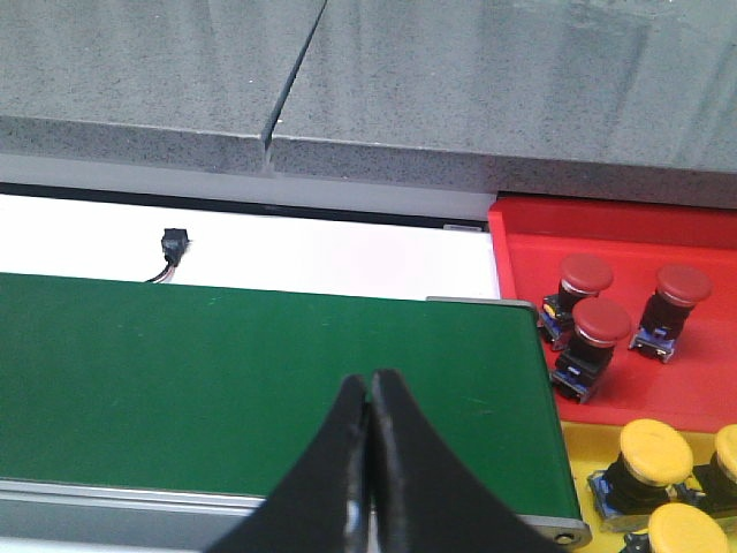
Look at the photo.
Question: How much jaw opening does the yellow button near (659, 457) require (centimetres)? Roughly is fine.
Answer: about 4 centimetres

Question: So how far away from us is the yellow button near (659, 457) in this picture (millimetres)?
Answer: about 311 millimetres

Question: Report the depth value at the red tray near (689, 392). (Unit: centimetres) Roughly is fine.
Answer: about 43 centimetres

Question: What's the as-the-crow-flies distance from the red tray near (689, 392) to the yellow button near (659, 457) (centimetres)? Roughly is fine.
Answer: about 15 centimetres

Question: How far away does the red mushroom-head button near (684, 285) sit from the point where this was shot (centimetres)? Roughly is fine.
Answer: about 41 centimetres

